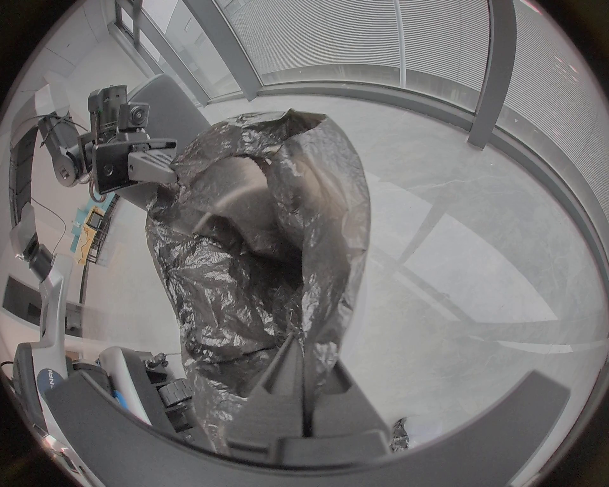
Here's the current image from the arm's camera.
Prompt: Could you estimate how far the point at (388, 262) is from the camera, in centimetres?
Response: 33.1 centimetres

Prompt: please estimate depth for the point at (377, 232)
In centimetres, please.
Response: 36.3 centimetres

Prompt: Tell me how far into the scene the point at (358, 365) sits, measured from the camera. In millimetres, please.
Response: 274 millimetres

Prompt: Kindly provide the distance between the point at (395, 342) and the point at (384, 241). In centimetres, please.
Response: 21.7 centimetres

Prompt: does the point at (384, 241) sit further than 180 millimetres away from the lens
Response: Yes

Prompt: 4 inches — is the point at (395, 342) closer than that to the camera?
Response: No

